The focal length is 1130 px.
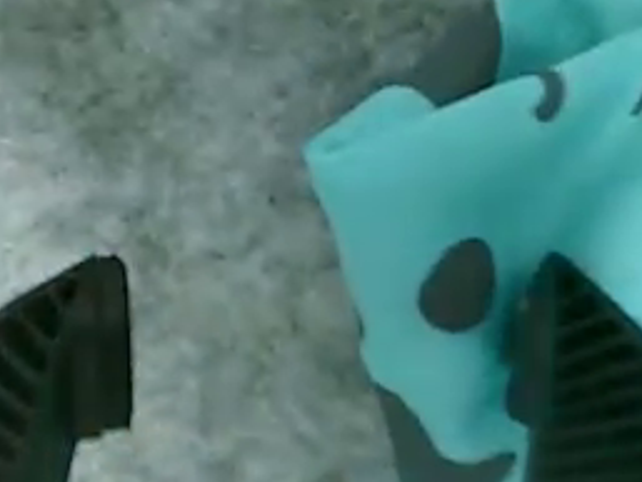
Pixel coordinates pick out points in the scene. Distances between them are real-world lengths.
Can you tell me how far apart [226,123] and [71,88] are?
0.063 feet

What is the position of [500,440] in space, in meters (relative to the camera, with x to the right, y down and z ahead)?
(0.019, 0.021, 0.129)

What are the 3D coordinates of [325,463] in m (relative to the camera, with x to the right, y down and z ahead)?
(0.000, 0.029, 0.154)

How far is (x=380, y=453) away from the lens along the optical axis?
6.07 inches

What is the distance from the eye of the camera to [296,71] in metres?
0.135

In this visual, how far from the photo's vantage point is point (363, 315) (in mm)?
123

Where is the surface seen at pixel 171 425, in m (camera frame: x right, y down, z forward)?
(-0.020, 0.024, 0.151)

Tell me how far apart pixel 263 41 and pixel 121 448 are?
0.189ft

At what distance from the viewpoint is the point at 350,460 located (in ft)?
0.506

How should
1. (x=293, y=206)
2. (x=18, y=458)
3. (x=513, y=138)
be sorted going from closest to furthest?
1. (x=18, y=458)
2. (x=513, y=138)
3. (x=293, y=206)

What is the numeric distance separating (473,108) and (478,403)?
3.2cm

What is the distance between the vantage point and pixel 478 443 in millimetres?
129

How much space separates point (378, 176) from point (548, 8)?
0.030m

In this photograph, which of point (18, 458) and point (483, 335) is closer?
point (18, 458)

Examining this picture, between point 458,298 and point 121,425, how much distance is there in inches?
1.49

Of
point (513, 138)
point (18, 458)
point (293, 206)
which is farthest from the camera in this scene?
point (293, 206)

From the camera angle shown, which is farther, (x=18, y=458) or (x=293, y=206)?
(x=293, y=206)

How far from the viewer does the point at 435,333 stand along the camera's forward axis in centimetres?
12.4

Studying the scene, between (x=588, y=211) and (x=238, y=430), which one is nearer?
(x=588, y=211)

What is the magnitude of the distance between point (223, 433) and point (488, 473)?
0.123ft

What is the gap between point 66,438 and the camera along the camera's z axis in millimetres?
113

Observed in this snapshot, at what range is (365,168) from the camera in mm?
117

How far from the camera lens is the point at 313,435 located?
153mm
